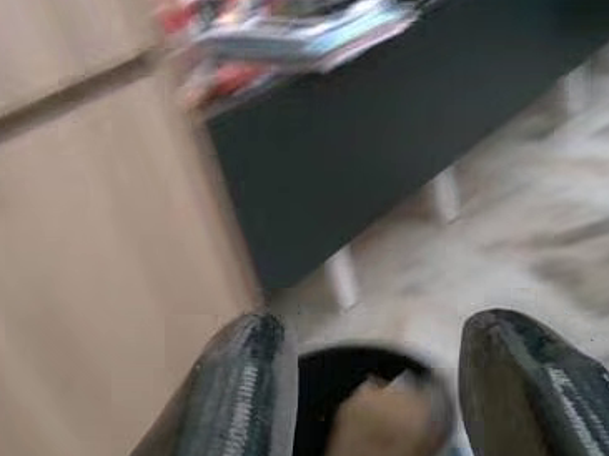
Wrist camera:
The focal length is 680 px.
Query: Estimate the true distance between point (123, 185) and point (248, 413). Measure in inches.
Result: around 27.4 inches
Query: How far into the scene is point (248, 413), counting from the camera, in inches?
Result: around 2.7 inches
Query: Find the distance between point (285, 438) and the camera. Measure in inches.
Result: around 3.1 inches
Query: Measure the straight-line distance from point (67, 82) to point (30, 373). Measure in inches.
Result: around 11.6 inches
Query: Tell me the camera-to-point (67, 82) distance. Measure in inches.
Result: around 26.3 inches
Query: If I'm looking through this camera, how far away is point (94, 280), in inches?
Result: around 28.7 inches
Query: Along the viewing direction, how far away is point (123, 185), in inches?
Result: around 29.0 inches
